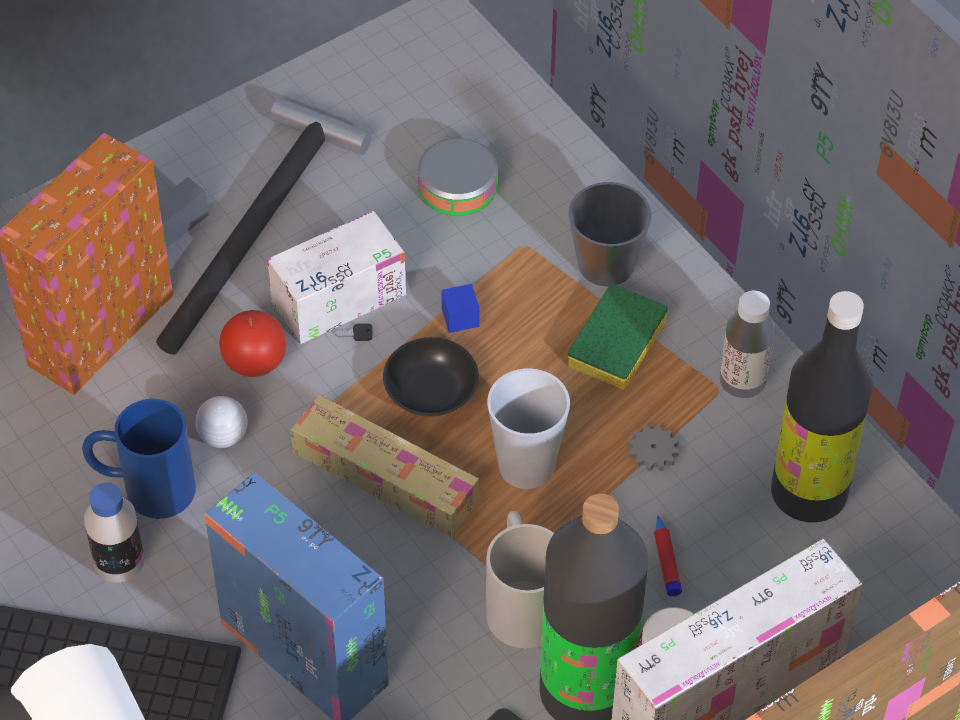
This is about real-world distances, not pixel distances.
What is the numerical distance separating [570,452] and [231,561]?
40.7cm

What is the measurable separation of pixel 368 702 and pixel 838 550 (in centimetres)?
47.9

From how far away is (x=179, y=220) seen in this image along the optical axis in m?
2.665

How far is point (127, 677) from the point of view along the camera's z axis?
92.88 inches

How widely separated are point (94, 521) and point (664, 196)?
3.198 ft

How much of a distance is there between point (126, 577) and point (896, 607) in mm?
734

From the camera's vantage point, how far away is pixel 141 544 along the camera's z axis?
95.72 inches

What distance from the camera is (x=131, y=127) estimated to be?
3756mm

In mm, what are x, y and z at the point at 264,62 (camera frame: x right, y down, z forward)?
(-324, -447, 3832)

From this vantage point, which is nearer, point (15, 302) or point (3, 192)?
point (15, 302)

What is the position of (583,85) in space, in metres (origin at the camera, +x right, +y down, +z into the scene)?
(0.126, -0.335, 3.116)

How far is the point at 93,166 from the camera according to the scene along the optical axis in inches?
96.86

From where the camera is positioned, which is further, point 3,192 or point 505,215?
point 3,192

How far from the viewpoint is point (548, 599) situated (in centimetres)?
220.9

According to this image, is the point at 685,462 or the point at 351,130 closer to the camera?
the point at 685,462

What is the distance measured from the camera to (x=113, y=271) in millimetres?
2508

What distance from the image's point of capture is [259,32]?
386.8cm

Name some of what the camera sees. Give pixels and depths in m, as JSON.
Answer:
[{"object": "box", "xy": [299, 598], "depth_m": 2.214}, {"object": "cup", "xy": [608, 231], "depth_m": 2.669}]
